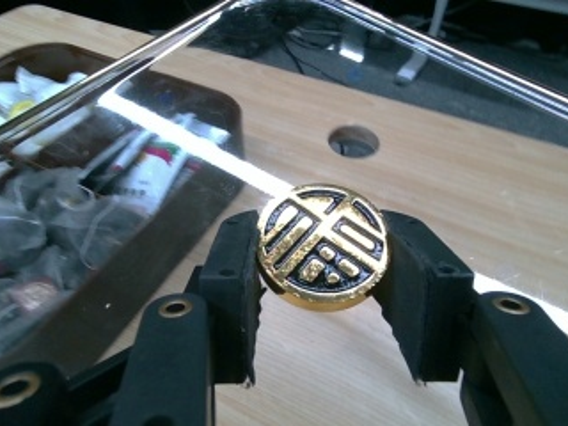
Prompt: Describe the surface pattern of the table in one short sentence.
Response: It has a light brown wood-grain pattern.

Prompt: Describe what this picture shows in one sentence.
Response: A black two-fingered gripper is at a round gold-and-black piece on a clear, see-through panel or lid, above a light wood-grain table with a brown bin of bagged items and tubes to the left.

Prompt: Camera-wise, the point at (288, 387) or the point at (286, 261), which is closer?
Response: The point at (286, 261).

Prompt: distance from camera to the gold-and-black patterned knob at pixel (322, 245)?
Response: 9.2 centimeters.

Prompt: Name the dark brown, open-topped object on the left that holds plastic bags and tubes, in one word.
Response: Bin

